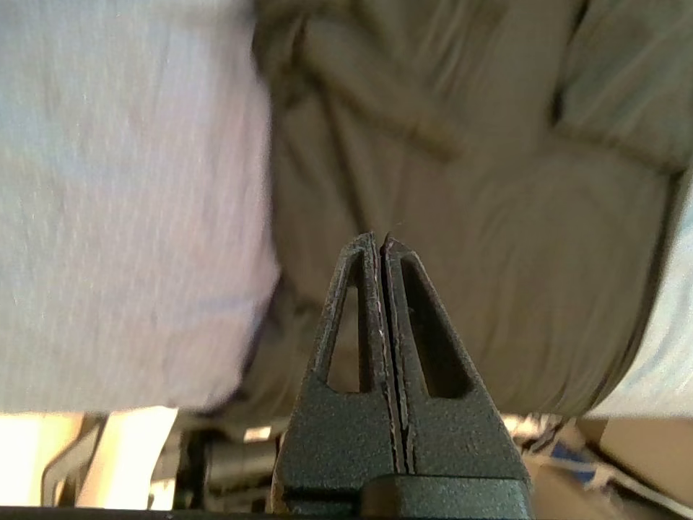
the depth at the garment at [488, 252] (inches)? 14.4
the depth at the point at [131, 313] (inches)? 10.1
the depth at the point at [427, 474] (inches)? 2.8
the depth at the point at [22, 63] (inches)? 7.9
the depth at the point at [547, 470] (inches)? 51.7
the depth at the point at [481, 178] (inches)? 13.6
